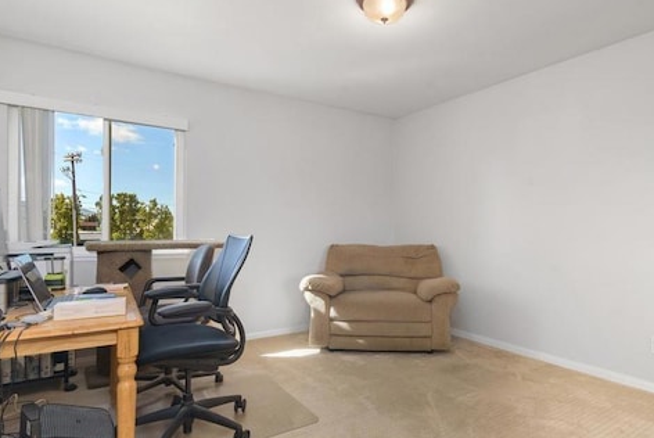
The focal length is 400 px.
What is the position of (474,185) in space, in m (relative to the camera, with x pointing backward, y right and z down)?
(-3.90, 1.50, -0.34)

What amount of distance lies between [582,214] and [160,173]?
11.8 feet

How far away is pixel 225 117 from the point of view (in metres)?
3.97

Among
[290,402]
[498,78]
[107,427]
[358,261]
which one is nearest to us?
[107,427]

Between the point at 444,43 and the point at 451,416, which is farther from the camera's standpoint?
the point at 444,43

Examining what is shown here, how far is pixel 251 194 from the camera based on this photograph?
13.4 feet

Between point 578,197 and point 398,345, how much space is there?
193 cm

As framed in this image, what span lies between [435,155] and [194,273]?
2805mm

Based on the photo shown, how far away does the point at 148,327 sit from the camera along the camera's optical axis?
2332 millimetres

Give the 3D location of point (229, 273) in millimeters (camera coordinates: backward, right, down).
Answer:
(-2188, -510, 297)

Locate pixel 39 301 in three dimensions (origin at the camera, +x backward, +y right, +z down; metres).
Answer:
(-1.87, -1.24, 0.37)

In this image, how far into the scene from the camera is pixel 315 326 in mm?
3610

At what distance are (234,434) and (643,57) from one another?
3.54 meters

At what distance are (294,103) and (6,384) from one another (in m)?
3.29

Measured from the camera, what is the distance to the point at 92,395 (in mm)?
2708

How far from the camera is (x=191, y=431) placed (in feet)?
7.17

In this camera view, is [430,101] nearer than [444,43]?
No

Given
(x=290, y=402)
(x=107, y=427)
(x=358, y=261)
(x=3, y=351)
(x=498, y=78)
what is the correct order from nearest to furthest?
(x=3, y=351), (x=107, y=427), (x=290, y=402), (x=498, y=78), (x=358, y=261)

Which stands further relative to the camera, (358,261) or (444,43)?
(358,261)

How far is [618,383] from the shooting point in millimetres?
2624

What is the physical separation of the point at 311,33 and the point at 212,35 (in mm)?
701

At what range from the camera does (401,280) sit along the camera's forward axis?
405 cm
